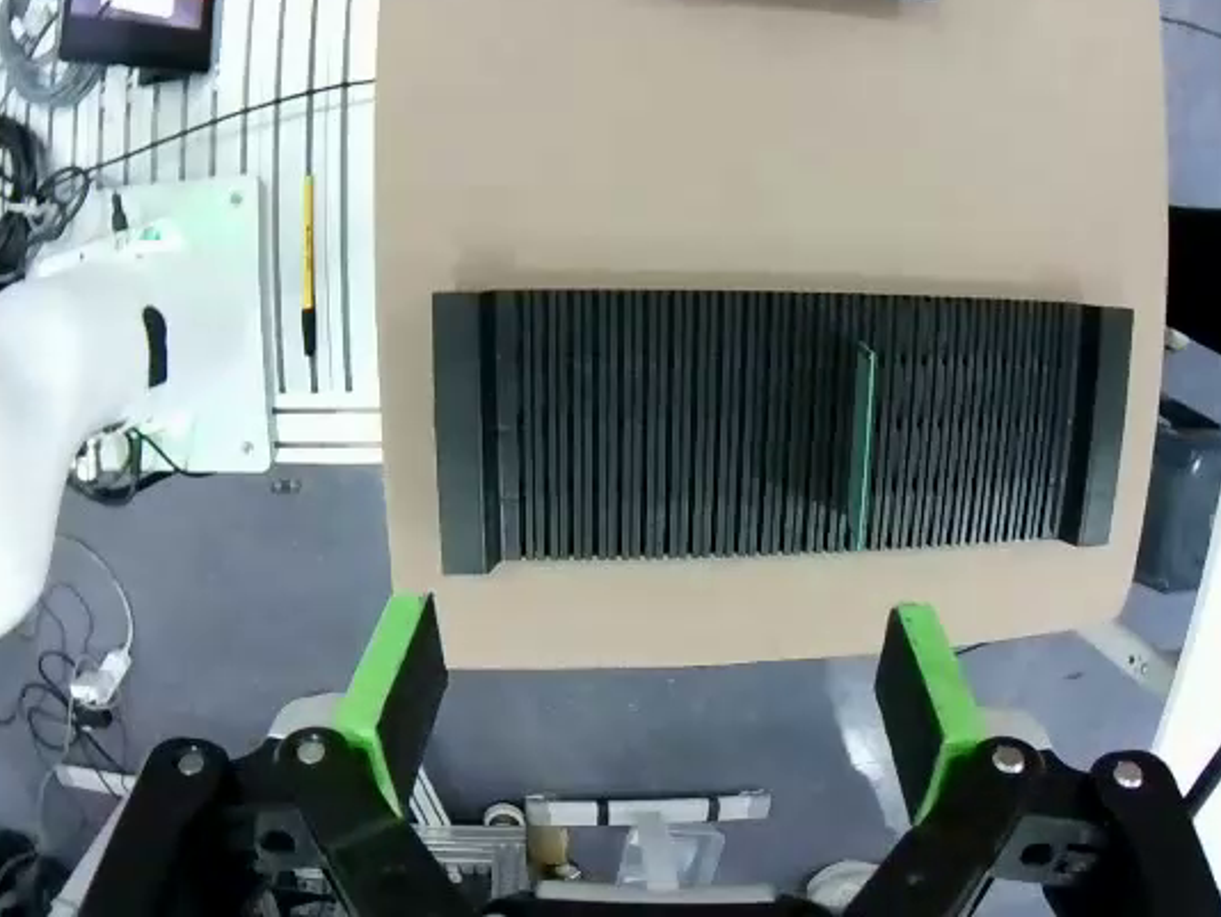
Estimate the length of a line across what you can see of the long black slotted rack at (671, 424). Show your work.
Real size ≈ 17.7 cm
Edges: (779, 294), (790, 554)
Size in pixels = √((790 − 779)² + (554 − 294)²) = 260 px
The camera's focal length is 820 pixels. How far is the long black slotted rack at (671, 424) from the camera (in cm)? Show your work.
Depth = focal length × real size / size in pixels = 820 × 17.7 / 260 = 55.8 cm
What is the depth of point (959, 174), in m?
0.535
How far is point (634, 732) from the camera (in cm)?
158.7
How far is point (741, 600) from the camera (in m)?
0.572
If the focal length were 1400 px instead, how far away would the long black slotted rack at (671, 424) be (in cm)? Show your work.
Depth = focal length × real size / size in pixels = 1400 × 17.7 / 260 = 95.3 cm
